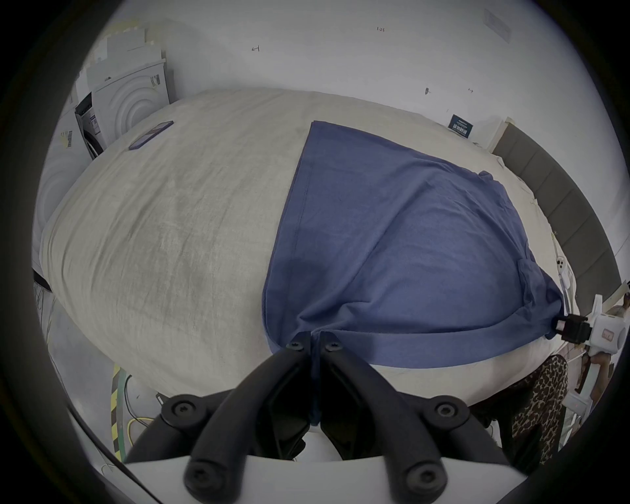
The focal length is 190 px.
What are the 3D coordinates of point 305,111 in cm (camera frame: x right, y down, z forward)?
(-3.0, -40.7, 43.7)

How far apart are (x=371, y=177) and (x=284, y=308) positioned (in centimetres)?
23.9

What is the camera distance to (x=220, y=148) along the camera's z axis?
0.945ft

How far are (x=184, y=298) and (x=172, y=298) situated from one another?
0.054 ft

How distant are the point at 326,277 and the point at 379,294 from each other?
5.7cm

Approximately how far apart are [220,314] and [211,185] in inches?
7.31

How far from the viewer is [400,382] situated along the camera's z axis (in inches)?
5.45

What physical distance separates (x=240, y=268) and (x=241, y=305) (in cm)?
3.7

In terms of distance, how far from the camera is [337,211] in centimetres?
22.5

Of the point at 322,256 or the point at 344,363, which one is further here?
the point at 322,256

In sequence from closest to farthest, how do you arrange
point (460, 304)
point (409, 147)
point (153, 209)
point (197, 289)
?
point (197, 289) < point (460, 304) < point (153, 209) < point (409, 147)

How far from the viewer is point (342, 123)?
0.406 meters

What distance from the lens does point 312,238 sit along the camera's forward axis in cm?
20.1

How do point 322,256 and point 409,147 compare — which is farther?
point 409,147

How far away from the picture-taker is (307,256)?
18.9 centimetres

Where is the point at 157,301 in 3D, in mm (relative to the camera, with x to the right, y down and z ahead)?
(-162, 50, 142)

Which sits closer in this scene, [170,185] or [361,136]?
[170,185]

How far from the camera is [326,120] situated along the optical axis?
0.405 meters

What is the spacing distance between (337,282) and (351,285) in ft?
0.049

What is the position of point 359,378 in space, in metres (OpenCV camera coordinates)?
(0.018, 0.051, 0.063)

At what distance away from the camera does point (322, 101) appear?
0.552m

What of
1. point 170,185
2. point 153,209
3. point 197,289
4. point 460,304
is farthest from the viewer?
point 170,185

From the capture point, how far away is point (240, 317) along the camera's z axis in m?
0.150
